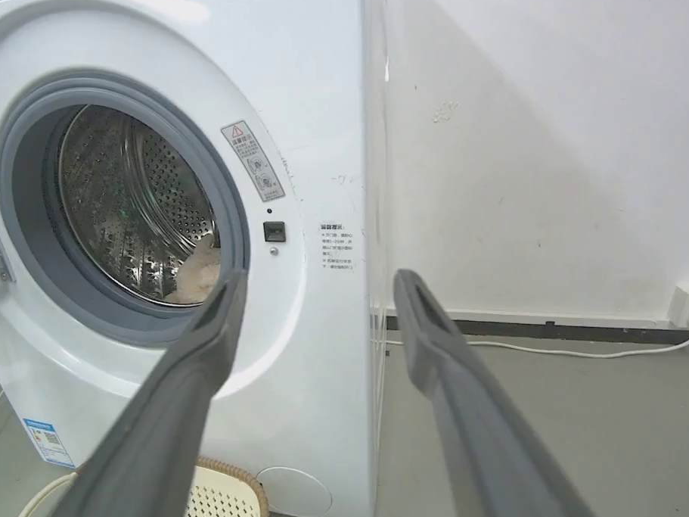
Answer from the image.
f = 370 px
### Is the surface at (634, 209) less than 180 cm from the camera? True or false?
true

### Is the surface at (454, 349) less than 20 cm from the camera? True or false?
true

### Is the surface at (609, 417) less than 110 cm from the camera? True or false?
true

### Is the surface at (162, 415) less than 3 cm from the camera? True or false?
false

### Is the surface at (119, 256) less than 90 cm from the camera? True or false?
true

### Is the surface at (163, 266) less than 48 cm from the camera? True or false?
false

